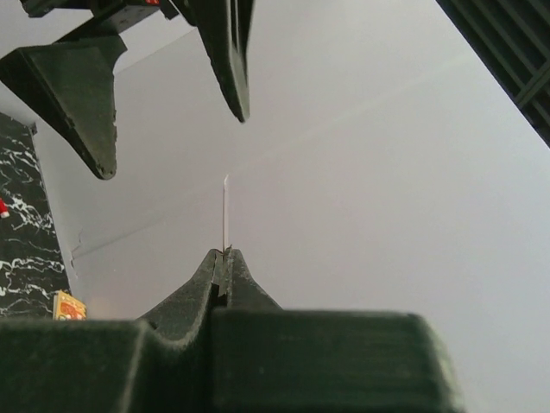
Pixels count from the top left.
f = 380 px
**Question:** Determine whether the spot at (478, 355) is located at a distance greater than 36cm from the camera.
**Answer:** yes

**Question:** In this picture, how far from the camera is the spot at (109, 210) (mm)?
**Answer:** 822mm

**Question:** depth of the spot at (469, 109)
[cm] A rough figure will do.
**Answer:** 74cm

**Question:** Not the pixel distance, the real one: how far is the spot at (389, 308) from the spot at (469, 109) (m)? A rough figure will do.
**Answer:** 0.40m

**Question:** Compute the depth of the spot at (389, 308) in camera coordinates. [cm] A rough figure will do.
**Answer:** 68cm

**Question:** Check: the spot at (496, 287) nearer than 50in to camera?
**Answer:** yes

